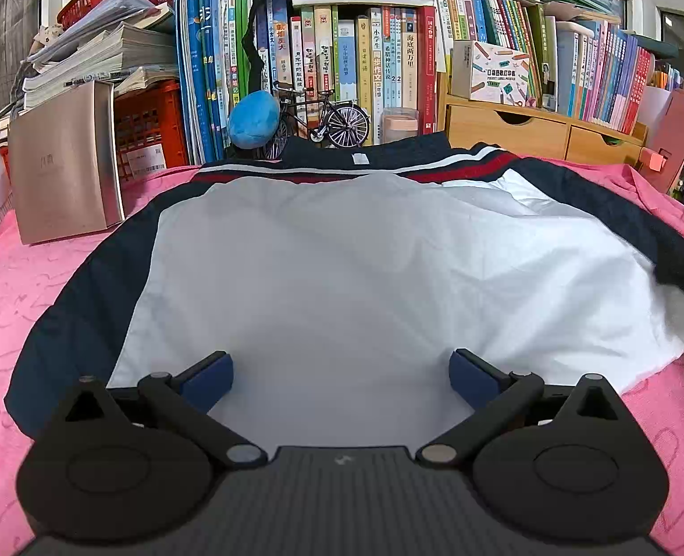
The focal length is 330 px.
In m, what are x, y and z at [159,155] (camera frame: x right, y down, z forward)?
(-0.247, -0.166, 0.383)

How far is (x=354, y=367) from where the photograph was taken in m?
0.14

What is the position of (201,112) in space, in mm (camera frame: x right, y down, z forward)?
(-186, -219, 374)

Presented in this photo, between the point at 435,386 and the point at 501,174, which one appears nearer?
the point at 435,386

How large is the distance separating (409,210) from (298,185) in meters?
0.09

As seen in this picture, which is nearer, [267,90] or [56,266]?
[56,266]

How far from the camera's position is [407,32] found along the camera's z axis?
37.3 cm

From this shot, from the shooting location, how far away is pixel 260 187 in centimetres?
23.7

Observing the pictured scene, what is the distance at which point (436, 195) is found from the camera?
0.23 m

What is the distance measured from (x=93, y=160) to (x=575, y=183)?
48.5 cm

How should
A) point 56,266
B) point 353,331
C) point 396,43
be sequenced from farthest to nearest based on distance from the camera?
1. point 396,43
2. point 56,266
3. point 353,331

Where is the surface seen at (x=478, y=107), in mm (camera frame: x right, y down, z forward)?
(197, -247, 411)

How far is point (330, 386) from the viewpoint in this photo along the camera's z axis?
134 millimetres

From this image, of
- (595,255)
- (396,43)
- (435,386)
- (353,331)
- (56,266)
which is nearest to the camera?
(435,386)

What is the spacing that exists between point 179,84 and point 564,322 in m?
0.46

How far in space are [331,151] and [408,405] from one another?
267 mm

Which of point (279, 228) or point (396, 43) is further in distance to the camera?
point (396, 43)

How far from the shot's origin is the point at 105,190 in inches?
10.48

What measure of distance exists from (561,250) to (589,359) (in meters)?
0.08

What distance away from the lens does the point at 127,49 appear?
251 mm

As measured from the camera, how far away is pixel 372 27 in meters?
0.37

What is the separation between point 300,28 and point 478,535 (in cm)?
49.6

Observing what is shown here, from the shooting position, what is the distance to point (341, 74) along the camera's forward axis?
0.41 m
